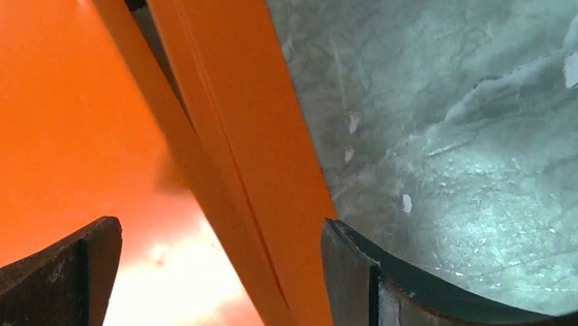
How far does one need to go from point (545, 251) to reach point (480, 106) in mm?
55

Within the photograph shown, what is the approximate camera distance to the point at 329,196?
213 mm

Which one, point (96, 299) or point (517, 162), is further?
point (517, 162)

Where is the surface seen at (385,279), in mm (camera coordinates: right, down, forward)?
(19, 23, 92)

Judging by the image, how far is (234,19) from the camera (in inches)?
7.20

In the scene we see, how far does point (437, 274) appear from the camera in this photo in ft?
0.64

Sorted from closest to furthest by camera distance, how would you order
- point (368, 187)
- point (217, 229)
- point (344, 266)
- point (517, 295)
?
1. point (344, 266)
2. point (217, 229)
3. point (517, 295)
4. point (368, 187)

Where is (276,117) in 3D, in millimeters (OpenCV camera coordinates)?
(-6, -20, 194)

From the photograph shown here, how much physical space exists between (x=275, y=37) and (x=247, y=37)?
0.02 m

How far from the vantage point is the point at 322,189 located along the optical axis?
0.689 feet

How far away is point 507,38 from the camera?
15.2cm

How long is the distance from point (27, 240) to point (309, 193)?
127 mm

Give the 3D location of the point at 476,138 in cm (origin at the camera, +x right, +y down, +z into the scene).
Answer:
(6.6, -0.9, 16.7)

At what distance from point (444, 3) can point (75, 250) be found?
0.14 metres

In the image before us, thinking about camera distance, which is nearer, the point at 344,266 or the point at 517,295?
the point at 344,266

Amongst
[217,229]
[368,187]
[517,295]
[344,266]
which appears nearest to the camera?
[344,266]

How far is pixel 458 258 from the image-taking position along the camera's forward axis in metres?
0.19

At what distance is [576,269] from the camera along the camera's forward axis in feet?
0.53

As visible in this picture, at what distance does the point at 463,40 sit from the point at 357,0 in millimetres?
43

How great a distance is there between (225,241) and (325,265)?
3.7cm

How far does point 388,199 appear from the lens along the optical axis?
0.20 metres

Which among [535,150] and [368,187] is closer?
[535,150]

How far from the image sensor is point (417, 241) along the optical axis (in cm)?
19.5
